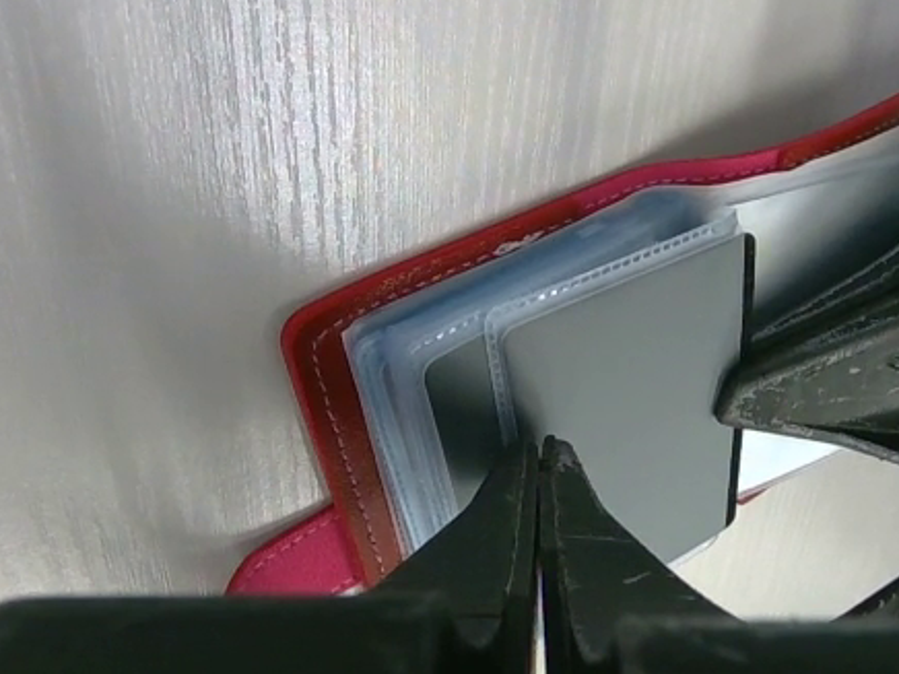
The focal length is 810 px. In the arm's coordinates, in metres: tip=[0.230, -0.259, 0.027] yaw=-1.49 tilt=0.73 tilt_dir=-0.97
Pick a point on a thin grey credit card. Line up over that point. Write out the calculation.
Thin grey credit card: at (627, 398)
Where the gripper would land: (487, 420)
Offset right in the image ≈ 0.022 m
Offset up in the image ≈ 0.004 m
Image right, in the arm's axes = (cos(yaw), sin(yaw)) = (cos(-1.49), sin(-1.49)) = (0.081, -0.997)
Image up, in the arm's axes = (-sin(yaw), cos(yaw)) = (0.997, 0.081)
Move = offset right × image right + offset up × image up = 0.022 × (0.081, -0.997) + 0.004 × (0.997, 0.081) = (0.006, -0.022) m
New position = tip + move = (0.230, -0.259) + (0.006, -0.022) = (0.236, -0.281) m
Length of the move = √(0.006² + (-0.022)²) = 0.023 m
Lined up to begin with (within 0.02 m)? 0.023 ≥ 0.02, so no
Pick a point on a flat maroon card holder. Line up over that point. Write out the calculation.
Flat maroon card holder: at (322, 402)
Where the gripper would land: (487, 420)
Offset right in the image ≈ -0.035 m
Offset up in the image ≈ 0.020 m
Image right, in the arm's axes = (cos(yaw), sin(yaw)) = (cos(-1.49), sin(-1.49)) = (0.081, -0.997)
Image up, in the arm's axes = (-sin(yaw), cos(yaw)) = (0.997, 0.081)
Move = offset right × image right + offset up × image up = -0.035 × (0.081, -0.997) + 0.020 × (0.997, 0.081) = (0.017, 0.037) m
New position = tip + move = (0.230, -0.259) + (0.017, 0.037) = (0.247, -0.222) m
Length of the move = √(0.017² + 0.037²) = 0.041 m
Lined up to begin with (within 0.02 m)? 0.041 ≥ 0.02, so no
